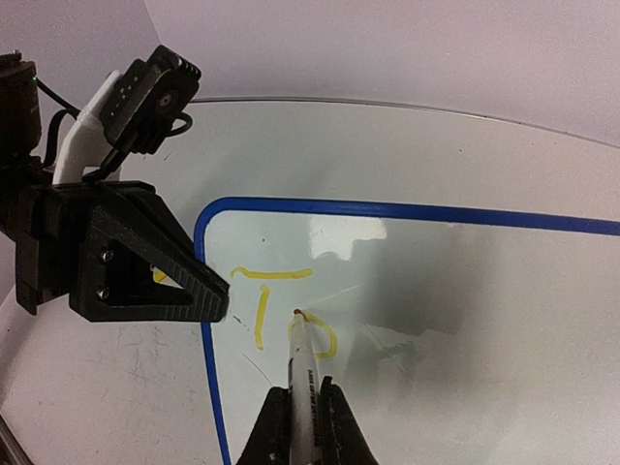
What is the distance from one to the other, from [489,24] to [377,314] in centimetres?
49.8

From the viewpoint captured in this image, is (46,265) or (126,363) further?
(126,363)

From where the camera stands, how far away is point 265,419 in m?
0.073

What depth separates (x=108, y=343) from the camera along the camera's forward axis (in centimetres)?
33.6

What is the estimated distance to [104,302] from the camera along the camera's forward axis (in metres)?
0.146

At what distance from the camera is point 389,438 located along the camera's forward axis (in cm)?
14.4

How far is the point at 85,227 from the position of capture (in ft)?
0.452

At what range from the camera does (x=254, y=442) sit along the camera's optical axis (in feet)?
0.210

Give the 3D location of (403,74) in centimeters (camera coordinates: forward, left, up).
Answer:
(51.9, -17.5, 27.7)

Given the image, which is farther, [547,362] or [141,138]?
[141,138]

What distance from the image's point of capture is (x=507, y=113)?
479 millimetres

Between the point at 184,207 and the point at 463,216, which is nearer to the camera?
the point at 463,216

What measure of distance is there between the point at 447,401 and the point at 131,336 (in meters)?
0.339

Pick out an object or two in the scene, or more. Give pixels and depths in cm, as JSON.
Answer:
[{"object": "marker", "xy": [302, 358], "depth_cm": 10.9}]

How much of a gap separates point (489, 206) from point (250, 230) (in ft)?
1.064

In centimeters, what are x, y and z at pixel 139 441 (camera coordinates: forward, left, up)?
(25.6, 16.1, -20.4)

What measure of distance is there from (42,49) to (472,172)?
75.5 cm

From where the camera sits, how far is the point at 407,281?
4.90 inches
